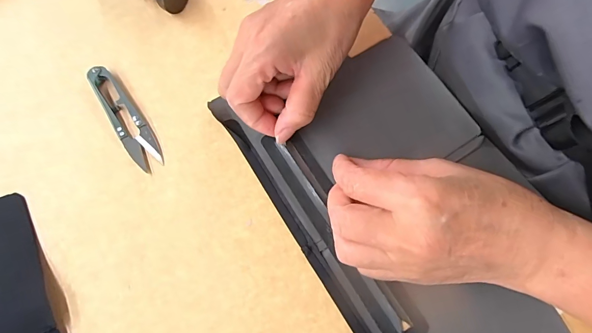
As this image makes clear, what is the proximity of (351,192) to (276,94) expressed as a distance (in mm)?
105

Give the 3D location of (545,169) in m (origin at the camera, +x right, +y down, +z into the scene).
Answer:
(0.192, 0.003, 0.265)

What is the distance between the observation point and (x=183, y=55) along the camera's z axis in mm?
300

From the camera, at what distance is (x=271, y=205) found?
25.4cm

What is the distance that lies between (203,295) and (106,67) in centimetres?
20.9

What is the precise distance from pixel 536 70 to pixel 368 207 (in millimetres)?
143

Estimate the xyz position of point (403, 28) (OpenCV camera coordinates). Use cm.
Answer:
(13.1, -16.8, 41.9)

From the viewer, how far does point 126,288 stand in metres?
0.237

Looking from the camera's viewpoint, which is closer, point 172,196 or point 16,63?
point 172,196

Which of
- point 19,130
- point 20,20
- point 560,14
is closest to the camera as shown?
point 560,14

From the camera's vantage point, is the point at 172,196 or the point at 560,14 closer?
the point at 560,14

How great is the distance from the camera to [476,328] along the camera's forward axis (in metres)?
0.222

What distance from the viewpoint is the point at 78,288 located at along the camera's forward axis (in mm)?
237

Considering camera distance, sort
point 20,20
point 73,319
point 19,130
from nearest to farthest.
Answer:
point 73,319
point 19,130
point 20,20

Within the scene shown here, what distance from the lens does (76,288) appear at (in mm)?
238

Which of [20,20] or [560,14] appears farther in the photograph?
[20,20]

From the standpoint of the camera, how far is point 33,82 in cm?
29.6

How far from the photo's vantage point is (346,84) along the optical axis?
28.8 cm

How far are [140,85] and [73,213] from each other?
4.53 inches

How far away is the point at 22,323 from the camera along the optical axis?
222 mm

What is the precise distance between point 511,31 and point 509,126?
0.277 ft

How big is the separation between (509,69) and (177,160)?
27.0cm

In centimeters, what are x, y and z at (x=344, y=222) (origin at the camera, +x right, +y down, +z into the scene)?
(2.9, 3.3, 20.4)
